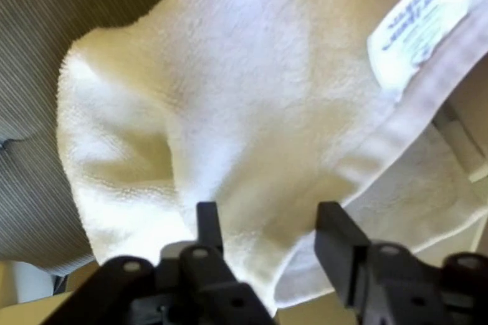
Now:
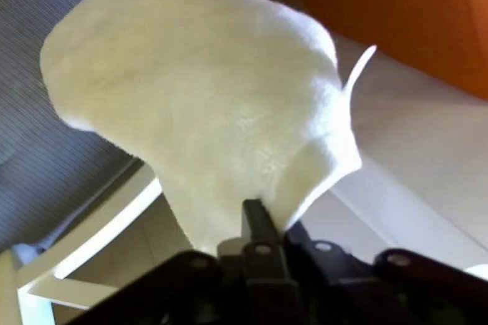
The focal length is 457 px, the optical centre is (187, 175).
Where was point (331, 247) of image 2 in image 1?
on the gripper
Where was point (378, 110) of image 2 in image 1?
out of view
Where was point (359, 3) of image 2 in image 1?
out of view
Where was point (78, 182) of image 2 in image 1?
hidden
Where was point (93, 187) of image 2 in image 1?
hidden
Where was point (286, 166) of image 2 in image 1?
moved
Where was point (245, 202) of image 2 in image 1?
moved
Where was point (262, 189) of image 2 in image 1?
moved
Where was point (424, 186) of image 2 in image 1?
out of view
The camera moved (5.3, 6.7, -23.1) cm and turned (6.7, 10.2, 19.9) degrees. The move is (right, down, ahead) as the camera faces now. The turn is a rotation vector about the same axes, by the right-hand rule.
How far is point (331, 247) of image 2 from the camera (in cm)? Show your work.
Same point in image 1: it moves with the camera, so can't triangulate
Estimated depth ≈ 13.0 cm
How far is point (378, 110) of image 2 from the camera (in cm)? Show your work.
Same point in image 1: out of view, so can't triangulate
Estimated depth ≈ 54.4 cm
